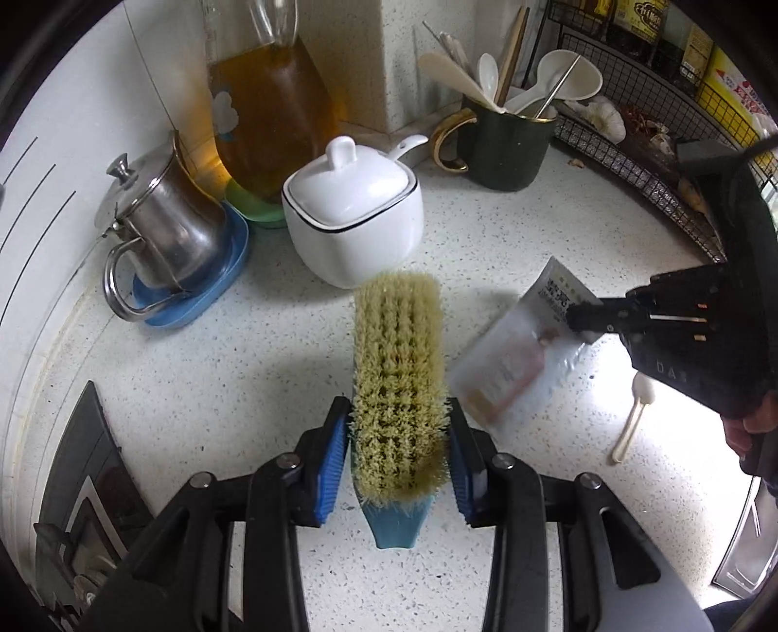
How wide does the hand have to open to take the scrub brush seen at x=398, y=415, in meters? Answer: About 0.032 m across.
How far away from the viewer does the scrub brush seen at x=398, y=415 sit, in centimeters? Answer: About 9.6 cm.
